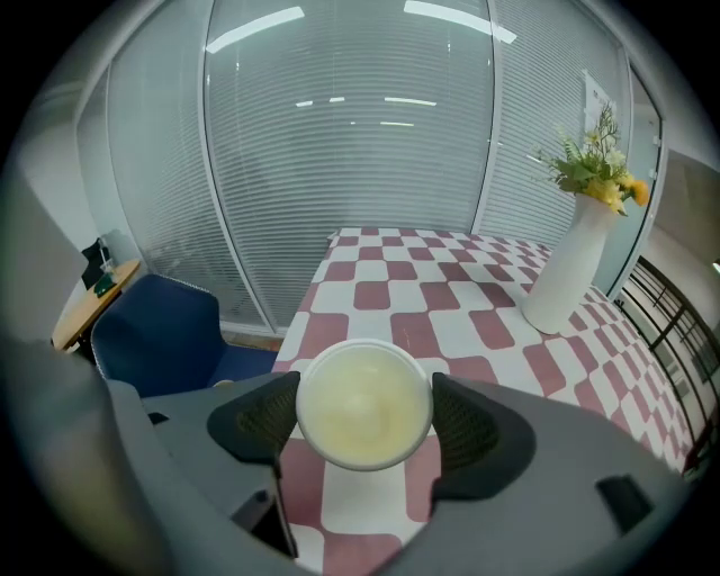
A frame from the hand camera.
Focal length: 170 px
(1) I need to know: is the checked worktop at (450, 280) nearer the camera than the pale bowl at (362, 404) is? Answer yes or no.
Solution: No
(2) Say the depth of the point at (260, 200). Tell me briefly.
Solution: 60.8 centimeters, roughly.
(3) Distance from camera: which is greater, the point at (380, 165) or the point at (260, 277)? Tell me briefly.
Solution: Looks like the point at (260, 277).
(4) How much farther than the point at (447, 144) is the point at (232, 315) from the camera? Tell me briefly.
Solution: 59.0 centimeters more distance.
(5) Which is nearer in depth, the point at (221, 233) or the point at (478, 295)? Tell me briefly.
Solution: the point at (478, 295)
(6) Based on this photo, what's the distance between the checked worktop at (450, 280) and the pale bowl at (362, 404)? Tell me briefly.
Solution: roughly 36.0 centimeters
